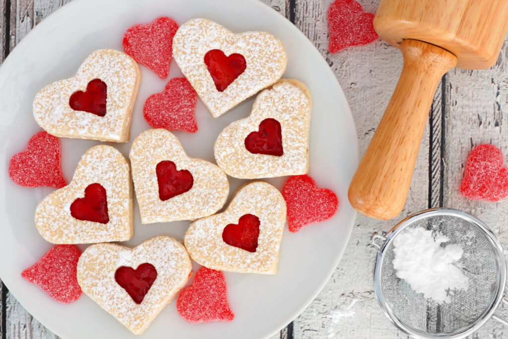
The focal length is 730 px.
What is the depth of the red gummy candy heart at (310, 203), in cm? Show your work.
Opposite edges: (294, 175), (294, 232)
Physical span ≈ 3.4 cm
Span in pixels = 232 − 175 = 57 px
Depth = focal length × physical span / span in pixels = 730 × 3.4 / 57 = 43.5 cm
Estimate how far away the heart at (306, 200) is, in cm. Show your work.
Opposite edges: (294, 175), (294, 232)
Physical span ≈ 3.4 cm
Span in pixels = 232 − 175 = 57 px
Depth = focal length × physical span / span in pixels = 730 × 3.4 / 57 = 43.5 cm
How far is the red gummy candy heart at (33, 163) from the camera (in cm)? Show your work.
Opposite edges: (8, 165), (61, 165)
Physical span ≈ 3.1 cm
Span in pixels = 61 − 8 = 53 px
Depth = focal length × physical span / span in pixels = 730 × 3.1 / 53 = 42.7 cm
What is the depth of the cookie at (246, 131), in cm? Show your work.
Opposite edges: (282, 79), (282, 176)
Physical span ≈ 5.8 cm
Span in pixels = 176 − 79 = 97 px
Depth = focal length × physical span / span in pixels = 730 × 5.8 / 97 = 43.6 cm
